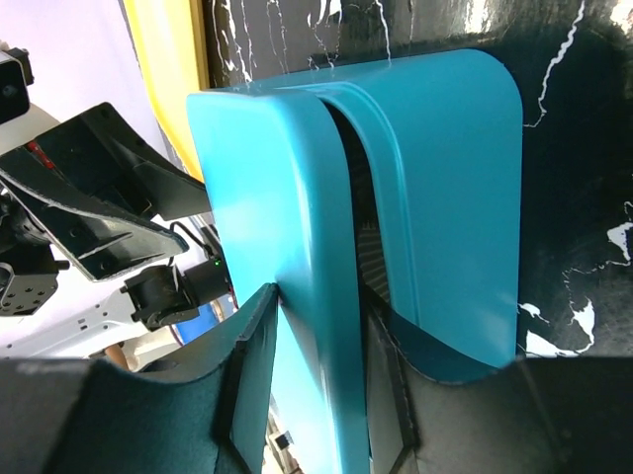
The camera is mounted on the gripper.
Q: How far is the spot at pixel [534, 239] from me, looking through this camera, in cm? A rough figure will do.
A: About 14 cm.
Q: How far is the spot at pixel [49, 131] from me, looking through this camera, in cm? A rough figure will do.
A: About 27 cm.
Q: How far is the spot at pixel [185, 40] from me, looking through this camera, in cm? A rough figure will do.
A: About 36 cm.
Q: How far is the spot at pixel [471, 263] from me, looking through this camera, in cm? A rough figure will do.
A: About 13 cm.
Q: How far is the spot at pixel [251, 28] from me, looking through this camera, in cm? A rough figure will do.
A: About 25 cm.
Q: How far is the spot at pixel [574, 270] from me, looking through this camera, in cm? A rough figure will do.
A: About 13 cm.
